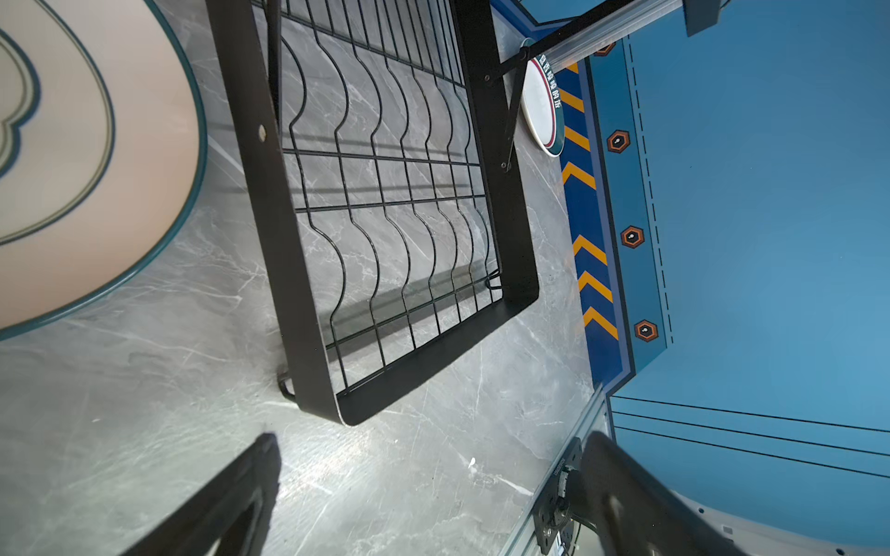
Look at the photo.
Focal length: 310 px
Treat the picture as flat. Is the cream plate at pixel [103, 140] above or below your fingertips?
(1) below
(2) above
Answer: 2
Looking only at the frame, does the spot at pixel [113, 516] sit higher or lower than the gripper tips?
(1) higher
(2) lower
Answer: 2
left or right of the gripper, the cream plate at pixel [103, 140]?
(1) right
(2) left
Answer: 2
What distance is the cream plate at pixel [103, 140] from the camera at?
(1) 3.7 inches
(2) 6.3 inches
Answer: 2
